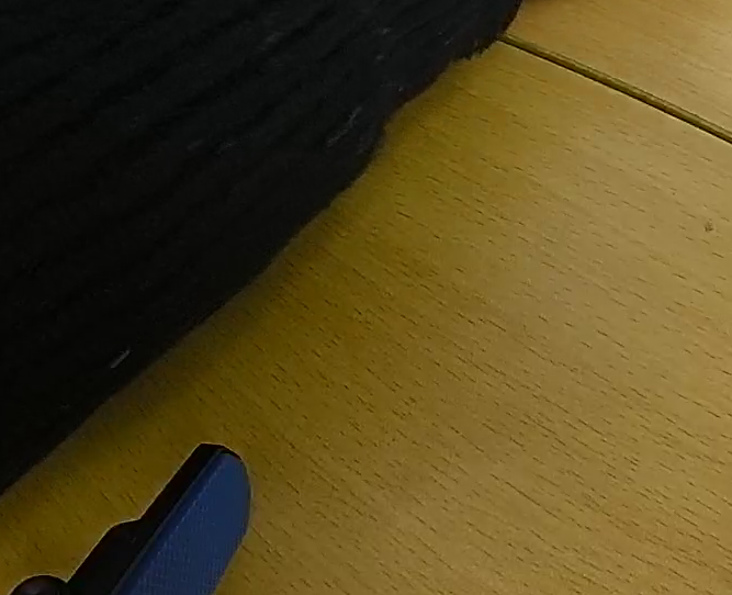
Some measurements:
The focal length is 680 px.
If I'm looking through this camera, how far away is point [453, 396] (centimeters)? -> around 12.6 cm
What distance separates point [224, 345] from the camera (centimeters)? -> around 14.3 cm
Where along the depth axis is point [36, 564], counting from the camera (centimeters)? -> around 12.4 cm
